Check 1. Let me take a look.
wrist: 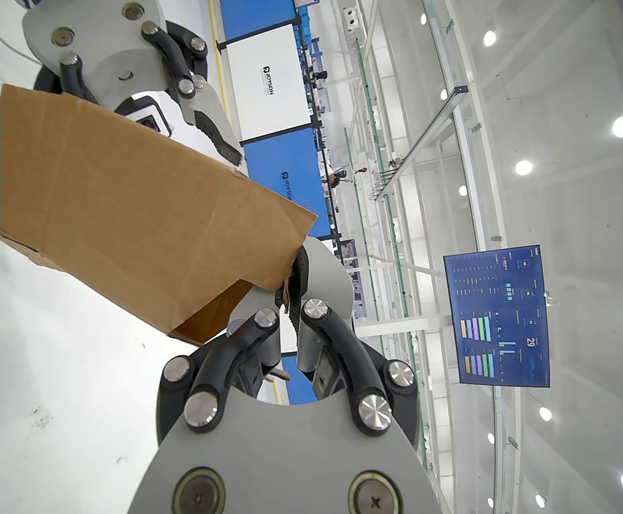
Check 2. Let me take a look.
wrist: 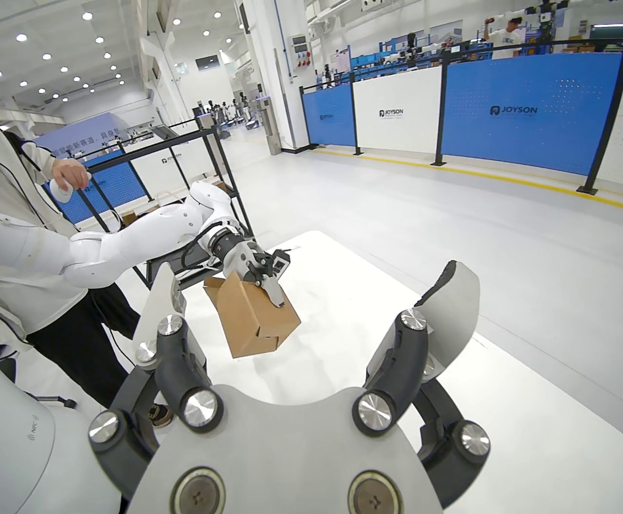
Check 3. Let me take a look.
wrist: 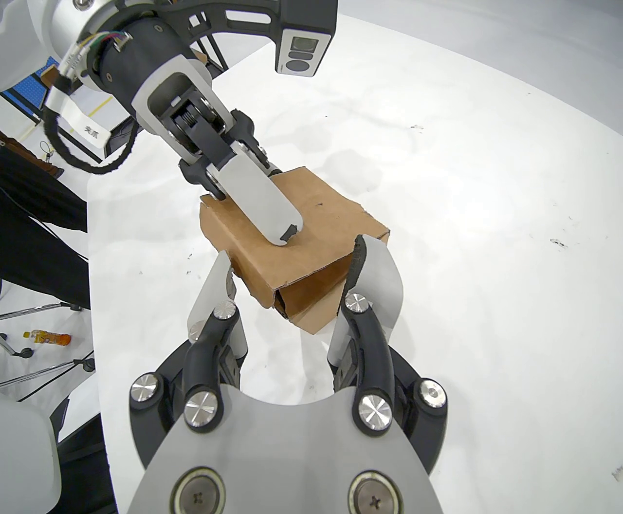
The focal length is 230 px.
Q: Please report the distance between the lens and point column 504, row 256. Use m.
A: Roughly 0.18 m from the viewpoint.
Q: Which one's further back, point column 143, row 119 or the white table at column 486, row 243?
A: I'd go with the white table at column 486, row 243.
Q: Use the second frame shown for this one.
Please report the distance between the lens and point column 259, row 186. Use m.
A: Roughly 3.53 m.
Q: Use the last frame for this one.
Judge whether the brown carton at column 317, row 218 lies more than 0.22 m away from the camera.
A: no
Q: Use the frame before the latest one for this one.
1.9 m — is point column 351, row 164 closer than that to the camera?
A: no
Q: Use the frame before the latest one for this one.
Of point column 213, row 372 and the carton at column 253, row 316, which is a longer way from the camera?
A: Point column 213, row 372 is further away.
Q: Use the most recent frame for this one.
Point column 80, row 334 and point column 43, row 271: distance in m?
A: Somewhere around 0.80 m.
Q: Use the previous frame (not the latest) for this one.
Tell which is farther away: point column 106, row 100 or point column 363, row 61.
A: That would be point column 106, row 100.
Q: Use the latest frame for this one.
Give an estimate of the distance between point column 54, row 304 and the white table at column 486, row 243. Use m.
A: They're about 1.85 m apart.
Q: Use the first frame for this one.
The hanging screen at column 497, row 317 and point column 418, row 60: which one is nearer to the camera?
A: The hanging screen at column 497, row 317 is nearer.
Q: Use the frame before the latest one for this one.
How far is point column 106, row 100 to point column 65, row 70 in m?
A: They're about 0.84 m apart.
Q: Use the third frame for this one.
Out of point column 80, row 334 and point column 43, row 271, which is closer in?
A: That would be point column 43, row 271.
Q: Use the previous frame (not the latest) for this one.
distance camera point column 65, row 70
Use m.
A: It's roughly 4.30 m from the lens.
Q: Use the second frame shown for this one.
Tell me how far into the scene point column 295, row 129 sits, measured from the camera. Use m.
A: I'd estimate 4.33 m.
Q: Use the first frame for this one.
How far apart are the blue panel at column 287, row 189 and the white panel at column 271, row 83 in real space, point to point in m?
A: It's about 1.34 m.
